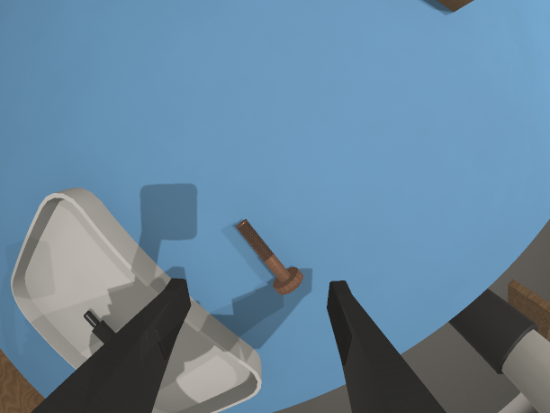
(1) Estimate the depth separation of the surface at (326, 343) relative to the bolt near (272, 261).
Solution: Looks like 3.3 cm.
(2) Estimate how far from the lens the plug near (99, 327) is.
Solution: 15.1 cm or so.
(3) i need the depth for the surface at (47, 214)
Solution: Around 13.4 cm.
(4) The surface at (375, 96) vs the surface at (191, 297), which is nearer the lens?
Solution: The surface at (375, 96) is closer to the camera.
